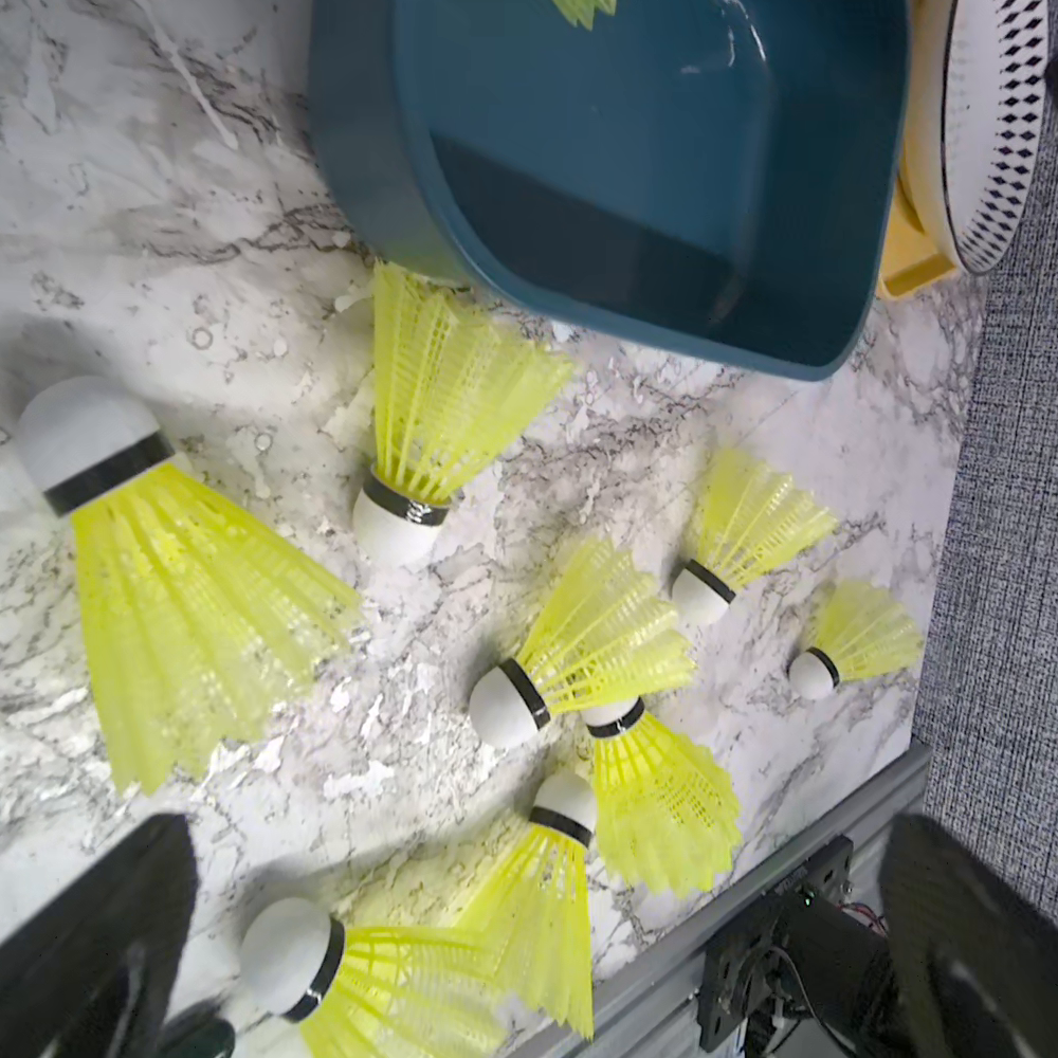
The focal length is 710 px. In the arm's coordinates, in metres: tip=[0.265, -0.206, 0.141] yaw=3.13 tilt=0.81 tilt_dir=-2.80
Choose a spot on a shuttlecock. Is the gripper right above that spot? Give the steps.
Shuttlecock: pixel (464, 383)
Where the gripper would land: (264, 645)
Offset right in the image ~ 0.059 m
Offset up in the image ~ 0.046 m
Image right, in the arm's axes = (cos(yaw), sin(yaw)) = (cos(3.13), sin(3.13)) = (-1.000, 0.012)
Image up, in the arm's axes = (-sin(yaw), cos(yaw)) = (-0.012, -1.000)
Move = offset right * image right + offset up * image up = 0.059 * (-1.000, 0.012) + 0.046 * (-0.012, -1.000) = (-0.060, -0.045) m
Target = tip + move = (0.265, -0.206) + (-0.060, -0.045) = (0.205, -0.251) m
Distance to move = sqrt((-0.060)**2 + (-0.045)**2) = 0.075 m
Lined up (within 0.02 m)? 0.075 >= 0.02, so no
